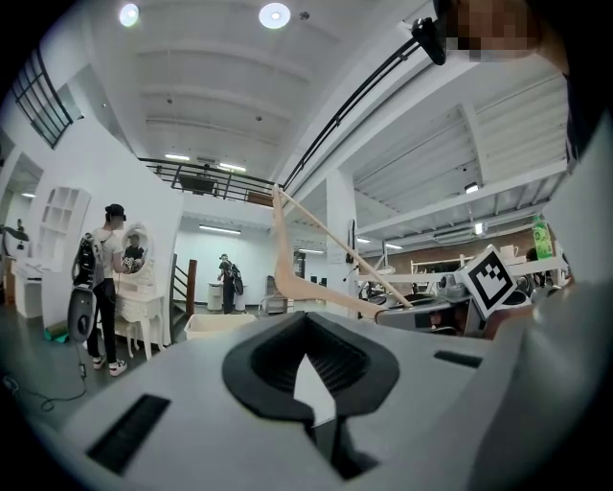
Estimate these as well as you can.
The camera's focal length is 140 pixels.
I'm trying to tell which is farther from the camera, point <313, 245> or point <367, 148>. Point <313, 245>.
Which sits in front relative to the camera, point <213, 275> or point <265, 252>? Point <213, 275>.
Guess how far point <406, 161> is from the lens. Approximately 1.57 meters.
